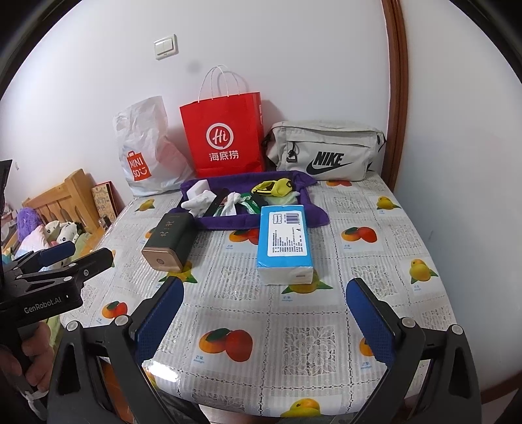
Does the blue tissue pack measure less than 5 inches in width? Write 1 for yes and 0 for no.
1
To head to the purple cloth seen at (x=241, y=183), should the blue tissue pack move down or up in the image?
up
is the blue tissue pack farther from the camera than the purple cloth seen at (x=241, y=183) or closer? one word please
closer
